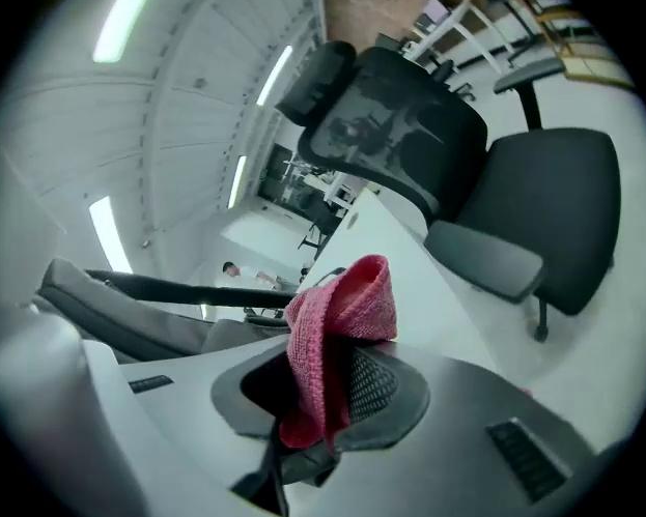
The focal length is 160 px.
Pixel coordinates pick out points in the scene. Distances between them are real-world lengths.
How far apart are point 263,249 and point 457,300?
3.660 m

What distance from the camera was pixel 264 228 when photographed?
400.8 cm

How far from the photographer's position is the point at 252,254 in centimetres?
331.9

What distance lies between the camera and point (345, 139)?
408 millimetres

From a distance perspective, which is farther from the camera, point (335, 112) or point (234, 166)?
point (234, 166)

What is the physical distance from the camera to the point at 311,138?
422 millimetres

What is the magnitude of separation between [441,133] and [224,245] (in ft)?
12.702

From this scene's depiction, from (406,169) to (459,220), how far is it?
0.848 feet

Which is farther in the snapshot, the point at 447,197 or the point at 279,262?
the point at 279,262

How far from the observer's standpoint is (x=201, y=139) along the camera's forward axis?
5.686ft

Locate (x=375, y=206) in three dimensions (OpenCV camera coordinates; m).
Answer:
(0.124, -0.121, 0.345)

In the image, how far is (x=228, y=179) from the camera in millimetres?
3076

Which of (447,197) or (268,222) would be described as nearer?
(447,197)

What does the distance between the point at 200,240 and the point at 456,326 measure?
171.08 inches

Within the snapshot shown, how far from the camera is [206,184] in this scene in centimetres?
254.4

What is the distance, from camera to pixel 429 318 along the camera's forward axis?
12.8 cm

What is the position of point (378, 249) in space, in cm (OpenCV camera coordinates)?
(9.8, -1.6, 26.5)
